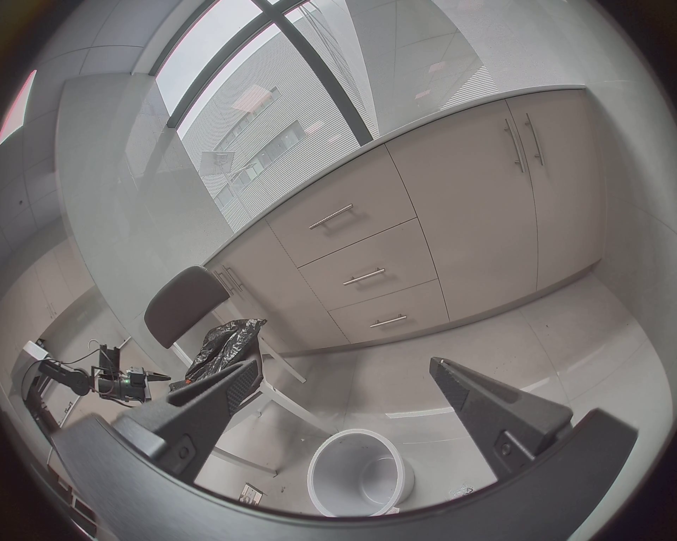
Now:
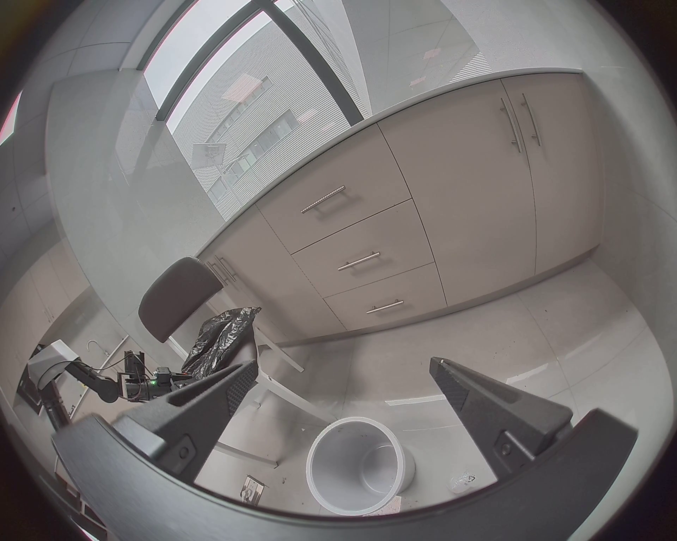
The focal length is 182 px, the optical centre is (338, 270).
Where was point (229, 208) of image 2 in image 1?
[236, 216]
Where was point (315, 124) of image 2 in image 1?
[323, 139]
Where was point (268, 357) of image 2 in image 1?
[270, 366]
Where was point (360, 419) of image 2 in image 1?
[361, 431]
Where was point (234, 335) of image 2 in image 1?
[239, 346]
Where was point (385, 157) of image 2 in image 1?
[392, 177]
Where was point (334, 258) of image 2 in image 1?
[340, 273]
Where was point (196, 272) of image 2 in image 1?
[203, 281]
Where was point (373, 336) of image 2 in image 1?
[375, 349]
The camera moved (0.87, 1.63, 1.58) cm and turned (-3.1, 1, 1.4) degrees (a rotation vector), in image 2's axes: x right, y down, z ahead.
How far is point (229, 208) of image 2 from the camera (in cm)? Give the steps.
In image 1: (236, 216)
Lens distortion: too large to triangulate
Depth: about 121.7 cm
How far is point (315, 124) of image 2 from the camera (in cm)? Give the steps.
In image 1: (323, 139)
Lens distortion: too large to triangulate
Depth: about 81.7 cm
